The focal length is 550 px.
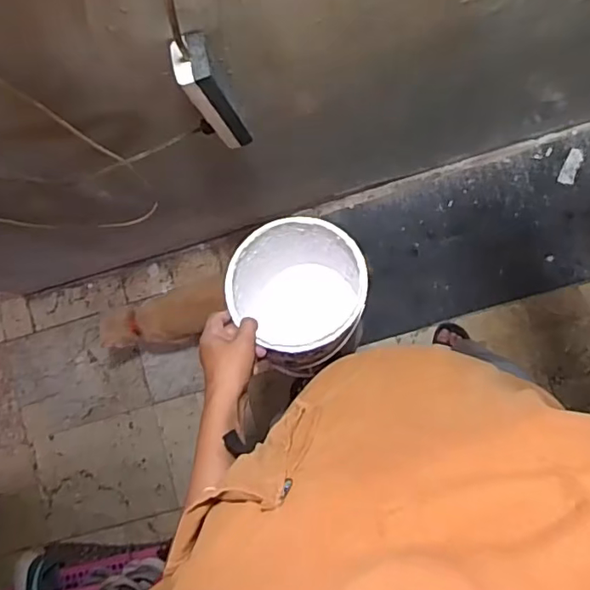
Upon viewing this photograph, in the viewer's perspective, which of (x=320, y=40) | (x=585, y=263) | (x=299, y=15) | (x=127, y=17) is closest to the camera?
(x=127, y=17)

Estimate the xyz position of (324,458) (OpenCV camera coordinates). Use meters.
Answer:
(0.020, 0.110, 0.373)

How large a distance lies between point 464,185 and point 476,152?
0.093 m

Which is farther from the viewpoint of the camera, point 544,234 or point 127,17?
point 544,234

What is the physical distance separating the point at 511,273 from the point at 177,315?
0.915 meters

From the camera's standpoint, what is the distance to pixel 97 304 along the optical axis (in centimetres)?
180.0

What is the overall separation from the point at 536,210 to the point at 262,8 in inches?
44.21

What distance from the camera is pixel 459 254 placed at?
1536 mm

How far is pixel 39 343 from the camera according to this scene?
1.841 metres

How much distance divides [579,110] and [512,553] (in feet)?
4.849

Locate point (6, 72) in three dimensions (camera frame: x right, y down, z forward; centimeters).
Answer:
(-30.3, -23.4, 58.1)

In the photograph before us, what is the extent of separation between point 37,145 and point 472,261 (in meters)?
1.113

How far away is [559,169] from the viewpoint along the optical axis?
58.81 inches

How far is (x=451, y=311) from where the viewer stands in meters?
1.531

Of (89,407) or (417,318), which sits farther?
(89,407)

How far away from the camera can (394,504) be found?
312 mm

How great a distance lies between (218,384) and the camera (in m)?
0.643

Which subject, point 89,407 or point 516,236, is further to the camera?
point 89,407

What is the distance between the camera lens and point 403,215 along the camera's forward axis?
61.18 inches

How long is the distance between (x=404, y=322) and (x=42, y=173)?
99.3 centimetres

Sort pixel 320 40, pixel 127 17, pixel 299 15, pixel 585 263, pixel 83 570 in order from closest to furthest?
pixel 127 17 < pixel 299 15 < pixel 320 40 < pixel 585 263 < pixel 83 570

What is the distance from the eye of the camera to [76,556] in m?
1.854

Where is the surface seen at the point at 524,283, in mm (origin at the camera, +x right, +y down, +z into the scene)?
(631, -32, 1522)
